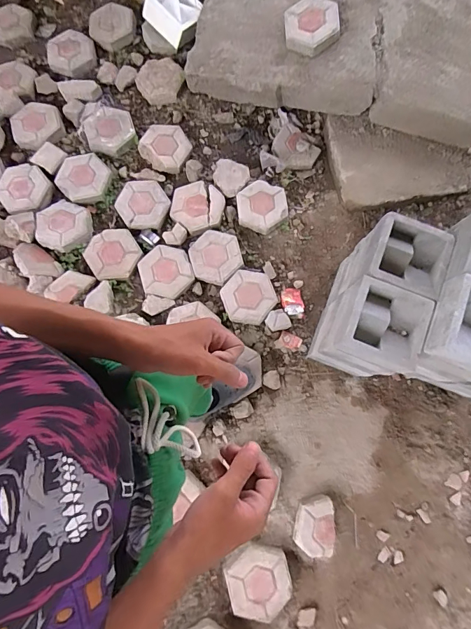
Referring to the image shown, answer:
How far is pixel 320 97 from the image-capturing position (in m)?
1.461

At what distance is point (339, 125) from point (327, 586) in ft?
5.390

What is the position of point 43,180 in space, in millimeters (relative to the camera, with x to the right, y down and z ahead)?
(-756, -532, 1517)

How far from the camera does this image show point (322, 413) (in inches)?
56.54

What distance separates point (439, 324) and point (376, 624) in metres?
1.051

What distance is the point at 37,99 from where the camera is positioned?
1.558 metres

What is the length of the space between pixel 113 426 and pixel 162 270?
116.1cm

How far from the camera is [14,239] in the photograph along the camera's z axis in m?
1.442

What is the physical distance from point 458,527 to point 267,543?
643mm

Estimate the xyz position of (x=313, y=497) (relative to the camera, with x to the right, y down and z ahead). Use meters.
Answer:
(0.271, 0.622, 1.369)

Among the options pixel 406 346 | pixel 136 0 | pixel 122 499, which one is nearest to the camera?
pixel 122 499

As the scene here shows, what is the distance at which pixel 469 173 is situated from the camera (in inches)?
57.26

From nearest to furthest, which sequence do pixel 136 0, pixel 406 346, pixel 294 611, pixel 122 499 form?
pixel 122 499 → pixel 406 346 → pixel 294 611 → pixel 136 0

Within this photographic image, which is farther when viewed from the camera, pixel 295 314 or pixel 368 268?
pixel 295 314

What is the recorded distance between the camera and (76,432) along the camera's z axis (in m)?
0.310

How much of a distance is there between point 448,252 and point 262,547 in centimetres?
107.4

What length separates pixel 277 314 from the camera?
146.6 centimetres

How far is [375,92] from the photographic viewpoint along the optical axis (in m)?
1.362

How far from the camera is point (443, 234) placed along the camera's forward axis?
1021mm

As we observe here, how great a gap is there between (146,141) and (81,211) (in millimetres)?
387

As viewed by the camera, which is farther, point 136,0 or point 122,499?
point 136,0

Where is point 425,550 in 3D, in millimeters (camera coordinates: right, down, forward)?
(637, 783, 1342)

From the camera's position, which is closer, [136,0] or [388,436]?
[388,436]
